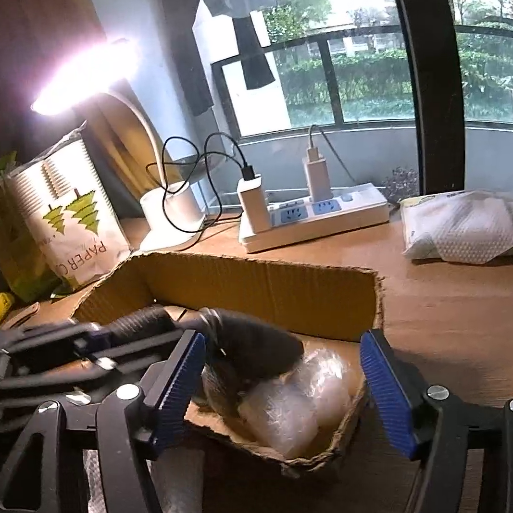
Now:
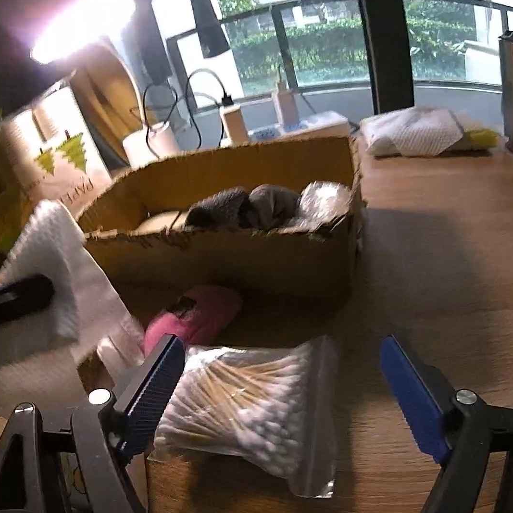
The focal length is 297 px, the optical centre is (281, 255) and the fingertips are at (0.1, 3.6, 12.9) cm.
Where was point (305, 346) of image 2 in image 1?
out of view
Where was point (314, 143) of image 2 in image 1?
[332, 274]
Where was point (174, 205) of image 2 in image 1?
[179, 300]
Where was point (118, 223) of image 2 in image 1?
[118, 314]
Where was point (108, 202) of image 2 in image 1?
[107, 291]
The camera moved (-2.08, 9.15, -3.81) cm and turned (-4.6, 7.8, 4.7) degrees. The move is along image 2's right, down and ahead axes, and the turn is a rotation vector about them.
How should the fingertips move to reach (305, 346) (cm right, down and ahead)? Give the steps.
Same point in image 1: out of view, so can't triangulate
Depth by eye ~ 15.0 cm
Right of the camera ~ 1.2 cm
Down from the camera ~ 4.8 cm
From the fingertips = (right, down, depth) - fingertips = (1.2, 4.8, 15.0) - (0.1, 3.6, 12.9) = (1.1, 1.2, 2.1) cm
Would the fingertips close on that exact spot? no
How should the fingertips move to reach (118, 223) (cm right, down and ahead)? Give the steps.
Same point in image 1: (118, 314)
Lens distortion: too large to triangulate
Depth by eye ~ 29.8 cm
Right of the camera ~ -18.4 cm
Down from the camera ~ -3.5 cm
From the fingertips = (right, down, depth) - fingertips = (-18.4, -3.5, 29.8) - (0.1, 3.6, 12.9) = (-18.5, -7.1, 16.9) cm
Would the fingertips close on that exact spot? no
